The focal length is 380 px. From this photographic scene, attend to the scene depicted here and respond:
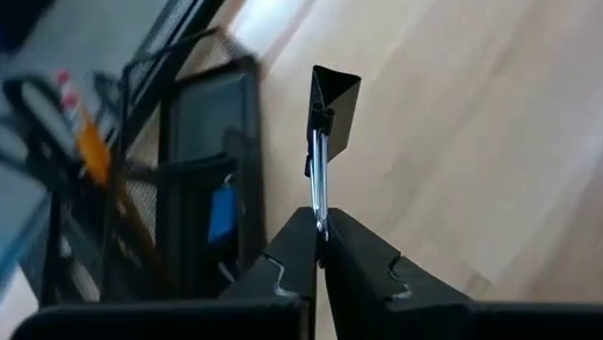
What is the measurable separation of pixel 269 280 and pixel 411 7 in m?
0.269

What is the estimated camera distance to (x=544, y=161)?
0.220 m

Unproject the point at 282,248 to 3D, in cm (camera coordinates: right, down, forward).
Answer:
(-0.4, 1.6, 7.8)

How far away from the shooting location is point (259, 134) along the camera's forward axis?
1.001ft

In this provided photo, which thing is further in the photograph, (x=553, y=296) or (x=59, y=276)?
(x=59, y=276)

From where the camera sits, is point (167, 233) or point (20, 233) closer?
point (167, 233)

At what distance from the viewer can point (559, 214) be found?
0.211 m

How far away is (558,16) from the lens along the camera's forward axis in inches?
9.21

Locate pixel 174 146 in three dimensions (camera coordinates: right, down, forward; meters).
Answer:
(-0.117, -0.021, 0.342)

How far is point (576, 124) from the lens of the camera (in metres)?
0.217

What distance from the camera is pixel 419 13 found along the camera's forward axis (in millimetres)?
274

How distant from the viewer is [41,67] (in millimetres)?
2131

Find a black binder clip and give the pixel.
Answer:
(333, 111)

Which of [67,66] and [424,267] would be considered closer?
[424,267]

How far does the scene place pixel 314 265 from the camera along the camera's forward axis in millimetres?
72

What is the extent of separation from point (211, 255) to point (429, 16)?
0.235 metres

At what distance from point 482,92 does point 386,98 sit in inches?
2.44

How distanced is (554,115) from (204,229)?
246mm
